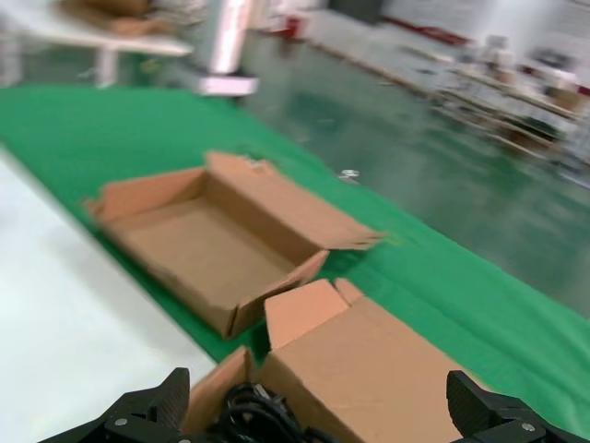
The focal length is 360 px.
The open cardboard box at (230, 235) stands 53 mm high.
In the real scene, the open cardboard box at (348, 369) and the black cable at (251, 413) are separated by 121 mm, point to point.
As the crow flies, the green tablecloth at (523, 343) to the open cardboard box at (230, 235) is 479 mm.
